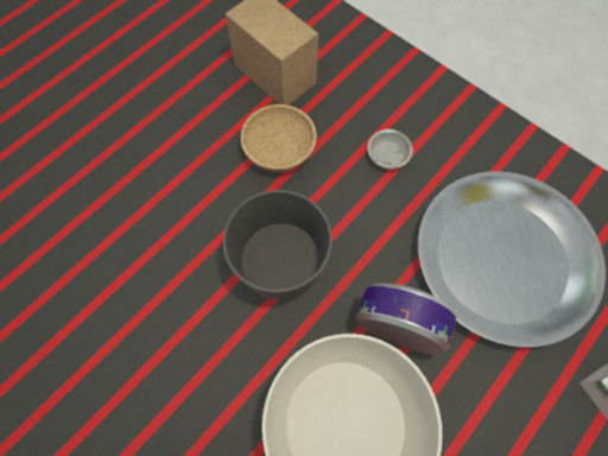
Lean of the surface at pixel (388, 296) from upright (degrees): 56
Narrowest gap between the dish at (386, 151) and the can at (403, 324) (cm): 14.7
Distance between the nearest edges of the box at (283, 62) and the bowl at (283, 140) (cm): 1.4
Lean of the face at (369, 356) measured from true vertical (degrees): 19
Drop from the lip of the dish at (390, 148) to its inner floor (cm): 1.1
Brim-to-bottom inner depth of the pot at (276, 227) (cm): 6.0
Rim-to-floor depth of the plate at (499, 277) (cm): 2.1
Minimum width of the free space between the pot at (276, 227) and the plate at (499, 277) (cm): 9.3
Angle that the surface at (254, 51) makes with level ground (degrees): 90
